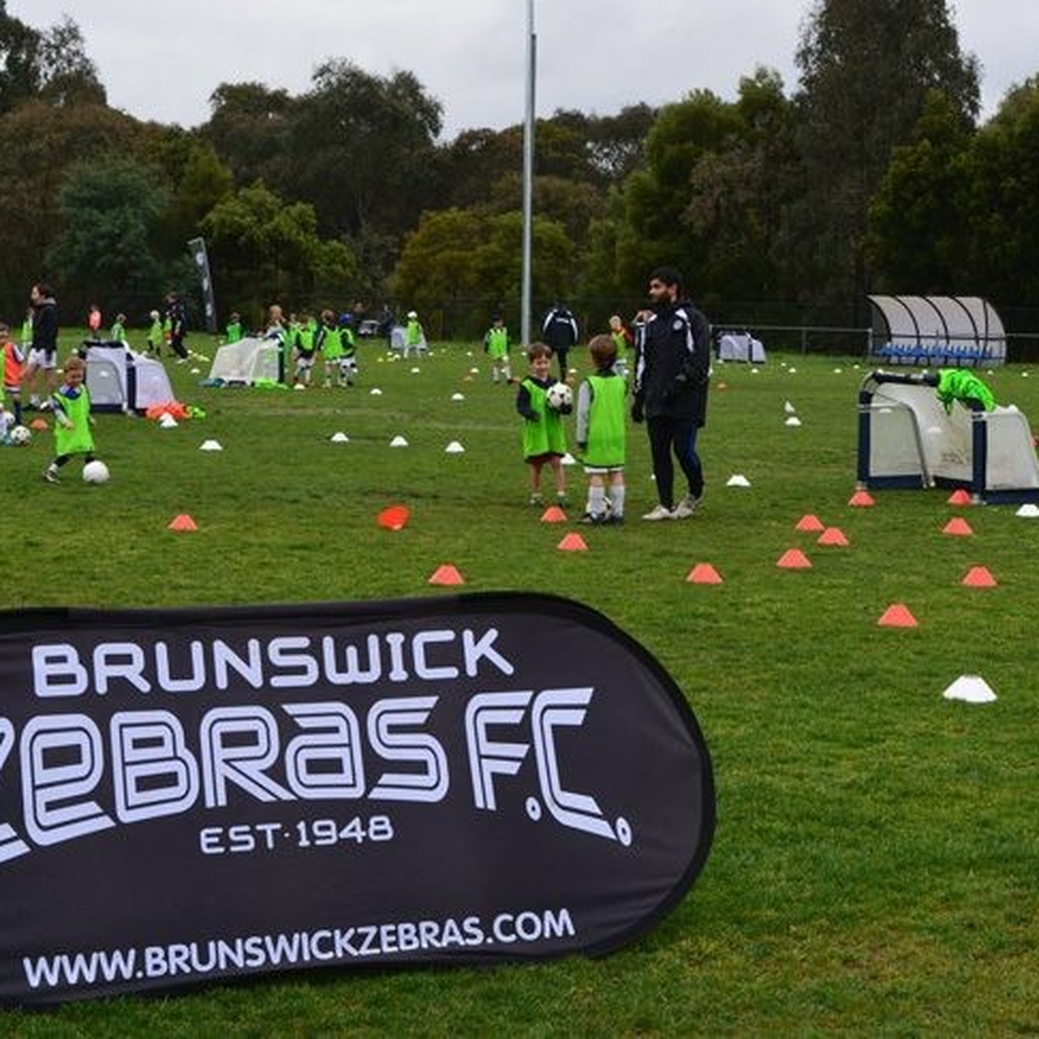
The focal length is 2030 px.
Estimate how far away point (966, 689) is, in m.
9.273
